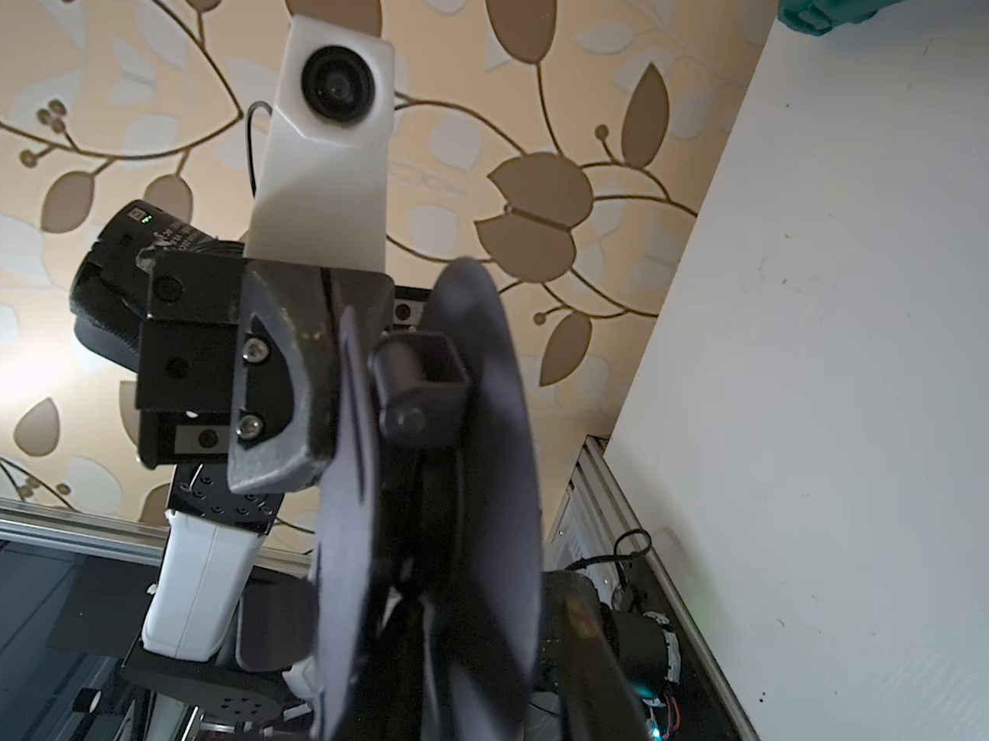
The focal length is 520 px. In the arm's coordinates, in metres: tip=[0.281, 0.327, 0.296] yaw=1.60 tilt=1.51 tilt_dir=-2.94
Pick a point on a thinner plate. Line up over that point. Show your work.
Thinner plate: at (347, 492)
Going straight down, the gripper lands at: (492, 632)
Offset right in the picture ≈ 0.009 m (as if seen from straight overhead; perspective puts the point's pixel left of the landing spot)
Offset up in the picture ≈ 0.015 m
Picture right, in the arm's axes = (cos(yaw), sin(yaw)) = (cos(1.60), sin(1.60)) = (-0.029, 1.000)
Picture up, in the arm's axes = (-sin(yaw), cos(yaw)) = (-1.000, -0.029)
Move = offset right × picture right + offset up × picture up = 0.009 × (-0.029, 1.000) + 0.015 × (-1.000, -0.029) = (-0.015, 0.009) m
Goal = tip + move = (0.281, 0.327) + (-0.015, 0.009) = (0.266, 0.336) m
Length of the move = √((-0.015)² + 0.009²) = 0.017 m
Already lined up (within 0.02 m)? 0.017 < 0.02, so yes
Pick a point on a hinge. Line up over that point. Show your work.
Hinge: at (418, 381)
Going straight down, the gripper lands at: (492, 632)
Offset right in the picture ≈ 0.035 m (as if seen from straight overhead; perspective puts the point's pixel left of the landing spot)
Offset up in the picture ≈ 0.018 m
Picture right, in the arm's axes = (cos(yaw), sin(yaw)) = (cos(1.60), sin(1.60)) = (-0.029, 1.000)
Picture up, in the arm's axes = (-sin(yaw), cos(yaw)) = (-1.000, -0.029)
Move = offset right × picture right + offset up × picture up = 0.035 × (-0.029, 1.000) + 0.018 × (-1.000, -0.029) = (-0.019, 0.034) m
Goal = tip + move = (0.281, 0.327) + (-0.019, 0.034) = (0.262, 0.361) m
Length of the move = √((-0.019)² + 0.034²) = 0.039 m
Already lined up (within 0.02 m)? 0.039 ≥ 0.02, so no
